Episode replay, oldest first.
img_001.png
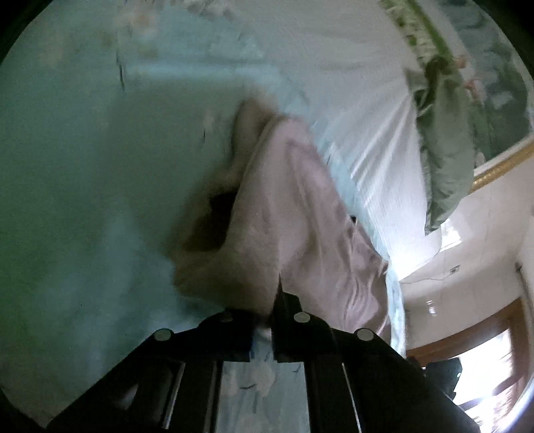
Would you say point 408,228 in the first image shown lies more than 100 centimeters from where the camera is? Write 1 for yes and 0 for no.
0
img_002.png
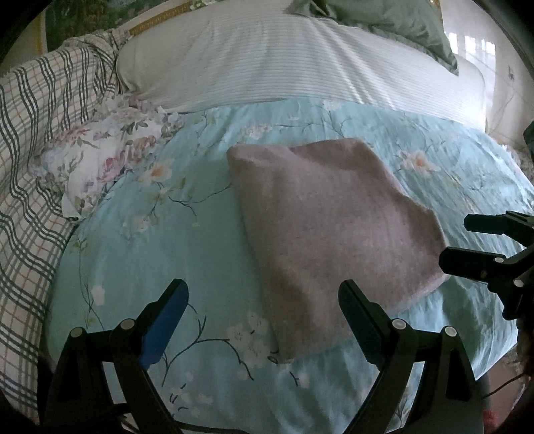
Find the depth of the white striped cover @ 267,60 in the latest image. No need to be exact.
about 43 centimeters
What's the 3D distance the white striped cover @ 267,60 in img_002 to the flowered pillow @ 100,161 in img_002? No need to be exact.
about 49 centimeters
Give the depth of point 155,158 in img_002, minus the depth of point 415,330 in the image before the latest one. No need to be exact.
-86 centimeters
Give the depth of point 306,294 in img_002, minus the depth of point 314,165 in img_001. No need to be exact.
-11 centimeters
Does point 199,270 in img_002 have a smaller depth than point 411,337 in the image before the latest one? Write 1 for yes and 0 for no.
1
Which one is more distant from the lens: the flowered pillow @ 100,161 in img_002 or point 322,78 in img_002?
point 322,78 in img_002
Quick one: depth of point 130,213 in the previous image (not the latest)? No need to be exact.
about 9 centimeters
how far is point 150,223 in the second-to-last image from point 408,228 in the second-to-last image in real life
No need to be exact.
about 82 centimeters
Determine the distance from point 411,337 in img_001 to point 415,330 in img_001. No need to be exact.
about 7 centimeters
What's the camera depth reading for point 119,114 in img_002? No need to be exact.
about 42 centimeters
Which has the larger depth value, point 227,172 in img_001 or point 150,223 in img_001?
point 227,172 in img_001
